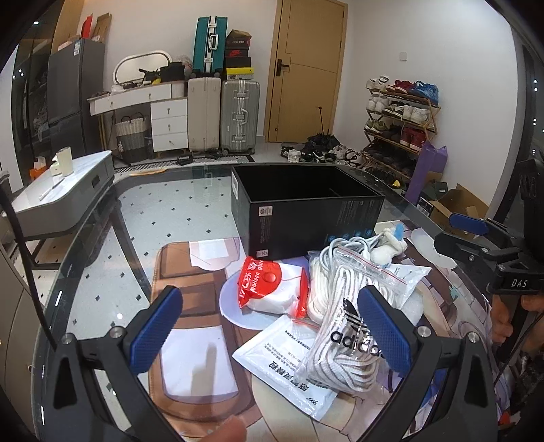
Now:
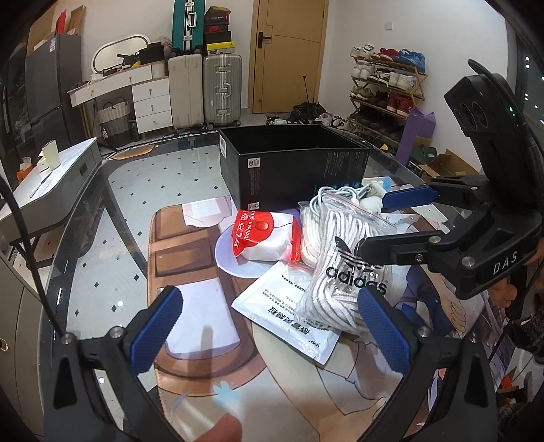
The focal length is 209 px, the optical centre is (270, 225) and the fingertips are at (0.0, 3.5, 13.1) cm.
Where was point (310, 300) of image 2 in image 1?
[312, 362]
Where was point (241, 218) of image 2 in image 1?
[248, 267]
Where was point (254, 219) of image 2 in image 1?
[262, 270]
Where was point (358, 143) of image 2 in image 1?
[373, 188]
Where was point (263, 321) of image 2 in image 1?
[263, 375]
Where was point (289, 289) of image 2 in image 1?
[291, 345]
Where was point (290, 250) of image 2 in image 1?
[296, 305]
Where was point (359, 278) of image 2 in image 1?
[363, 343]
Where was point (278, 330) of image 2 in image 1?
[278, 386]
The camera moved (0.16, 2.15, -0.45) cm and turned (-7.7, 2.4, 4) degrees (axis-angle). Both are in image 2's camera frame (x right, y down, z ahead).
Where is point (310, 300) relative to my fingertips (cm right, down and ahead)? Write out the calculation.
Same point in image 1: (312, 362)
Lens distortion: too large to triangulate
Depth by eye ≈ 12.5 cm
Right of the camera ≈ 2.5 cm
Down from the camera ≈ 4.7 cm
Offset = (right, down, depth) - fingertips = (2.5, 4.7, 12.5) - (0.0, 3.5, 13.1) = (2.5, 1.2, -0.6) cm
Between the fingers? maybe
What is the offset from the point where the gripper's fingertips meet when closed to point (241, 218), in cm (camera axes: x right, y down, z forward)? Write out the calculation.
Same point in image 1: (248, 267)
Lens distortion: small
Without the rotation = (248, 267) rotated by (7.7, -2.4, -4) degrees = (242, 240)
Shift in y = 240 - 218 = 22 px
Pixels from centre = 240 - 225 = 15 px
Depth = (focal length · move down - pixels from centre · move ahead) / shift = (209 · 2.15 - 15 · (-0.45)) / 22 = (449.35 - (-6.75)) / 22 = 456.1 / 22 = 20.7 cm
Right of the camera = (x - centre x) · depth / focal length = (241 - 270) · 20.7 / 209 = -2.9 cm
Down from the camera = (y - centre y) · depth / focal length = (218 - 225) · 20.7 / 209 = -0.7 cm
Offset = (right, down, depth) - fingertips = (-2.9, -0.7, 20.7) - (0.0, 3.5, 13.1) = (-2.9, -4.2, 7.6) cm
Between the fingers? no
